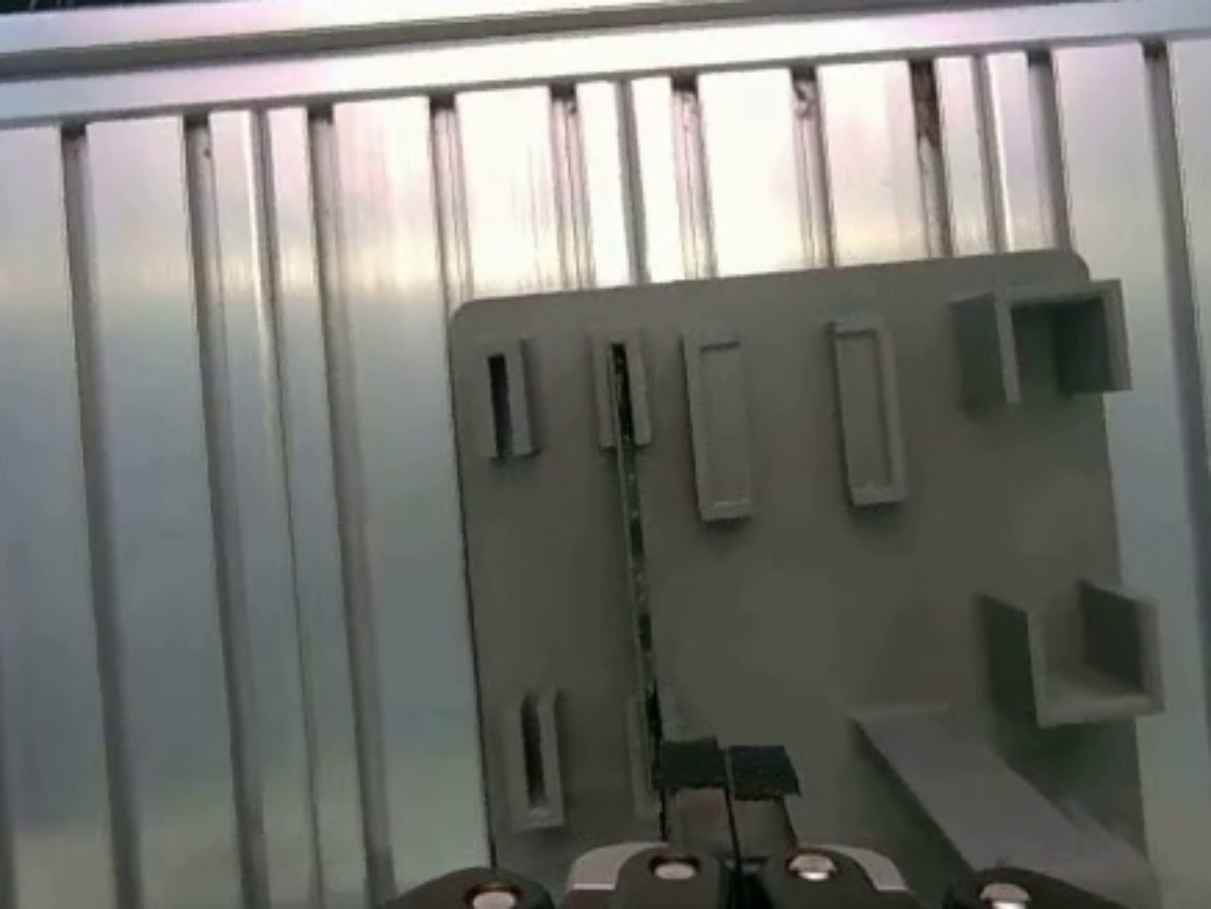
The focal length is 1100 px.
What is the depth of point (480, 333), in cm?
34.8
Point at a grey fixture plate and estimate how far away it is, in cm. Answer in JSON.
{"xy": [882, 533], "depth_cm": 34.9}
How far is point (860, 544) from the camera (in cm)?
34.9
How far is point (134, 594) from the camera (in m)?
0.349
